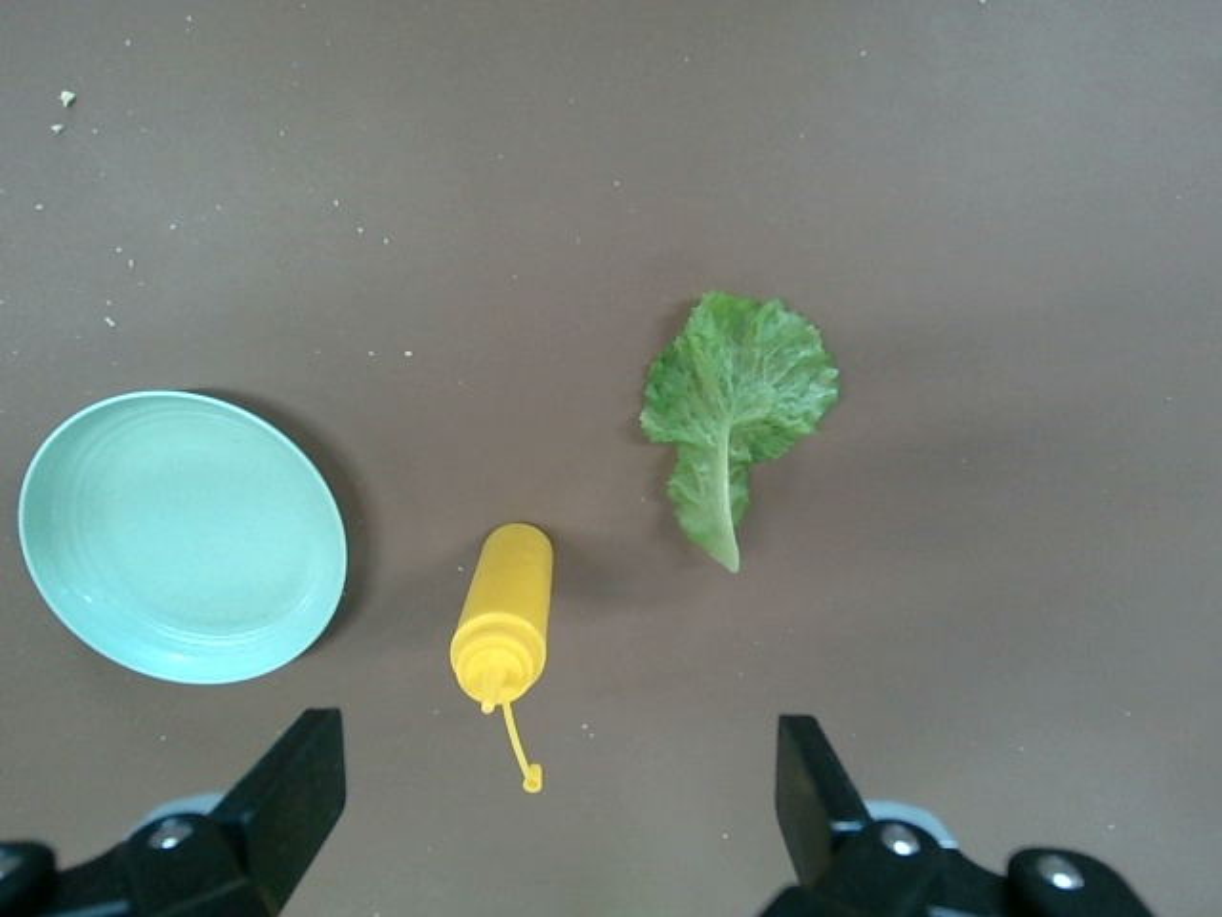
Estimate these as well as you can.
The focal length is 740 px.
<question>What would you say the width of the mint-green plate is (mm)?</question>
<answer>195 millimeters</answer>
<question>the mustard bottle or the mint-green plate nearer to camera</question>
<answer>the mustard bottle</answer>
